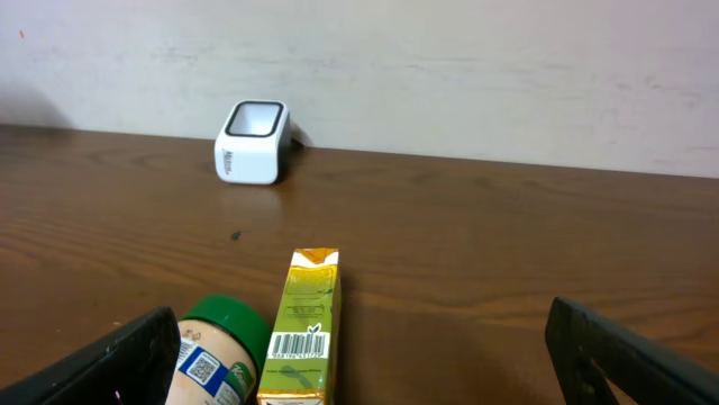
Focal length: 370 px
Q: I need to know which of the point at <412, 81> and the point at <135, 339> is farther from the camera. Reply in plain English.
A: The point at <412, 81> is more distant.
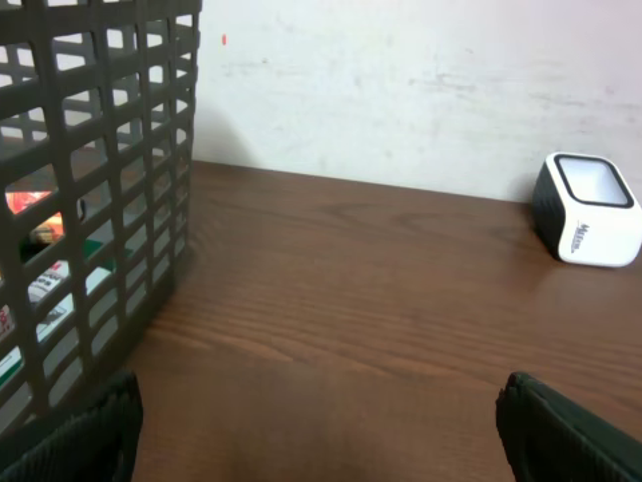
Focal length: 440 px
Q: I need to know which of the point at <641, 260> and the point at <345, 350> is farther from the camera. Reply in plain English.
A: The point at <641, 260> is more distant.
